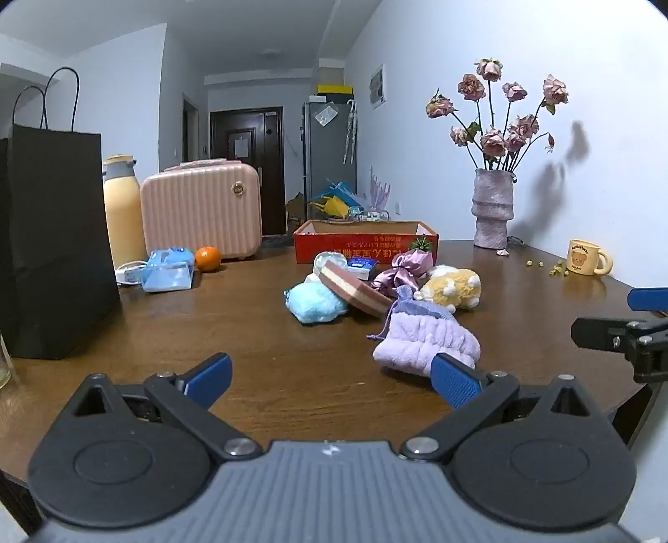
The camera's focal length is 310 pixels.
the spot at x=181, y=35 z distance from camera = 2.19 m.
depth at the spot at x=537, y=162 = 0.84 m.
the spot at x=227, y=143 depth value = 4.52 m.
3D dist the spot at x=537, y=162 to the spot at x=227, y=143 = 4.74 m.
less depth (the spot at x=436, y=142 vs the spot at x=523, y=269) = The spot at x=523, y=269.
the spot at x=330, y=411 camera distance = 0.25 m.
the spot at x=421, y=183 depth (from camera) = 1.81 m.
spatial distance the spot at x=436, y=142 to the spot at x=330, y=411 = 1.67 m.
